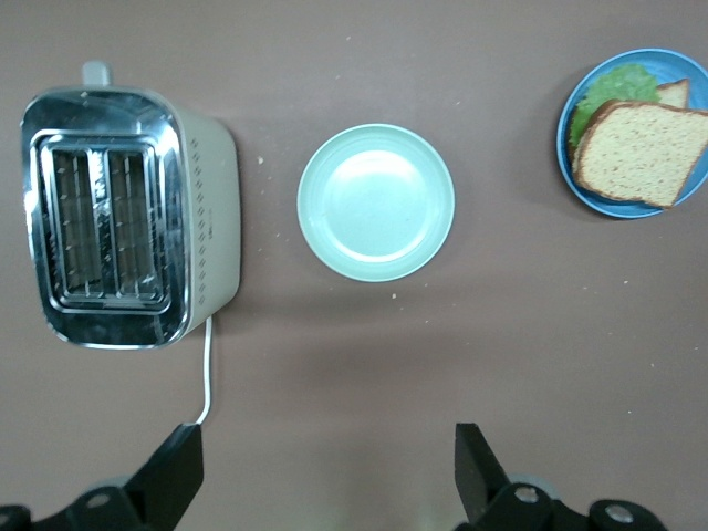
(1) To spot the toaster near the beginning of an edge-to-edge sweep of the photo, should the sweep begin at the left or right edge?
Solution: left
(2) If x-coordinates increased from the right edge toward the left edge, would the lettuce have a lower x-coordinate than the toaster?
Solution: yes
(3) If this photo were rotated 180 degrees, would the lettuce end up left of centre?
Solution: yes
